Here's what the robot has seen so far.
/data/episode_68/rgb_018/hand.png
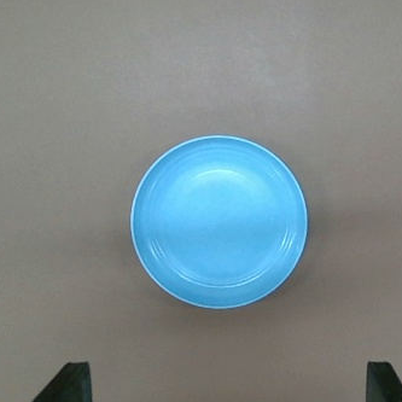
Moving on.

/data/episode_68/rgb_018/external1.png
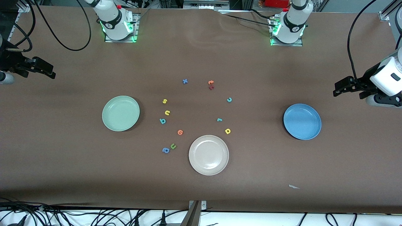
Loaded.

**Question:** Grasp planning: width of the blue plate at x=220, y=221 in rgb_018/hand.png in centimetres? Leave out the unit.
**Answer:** 19.9

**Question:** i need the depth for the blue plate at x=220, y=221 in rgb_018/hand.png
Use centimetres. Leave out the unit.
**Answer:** 54.4

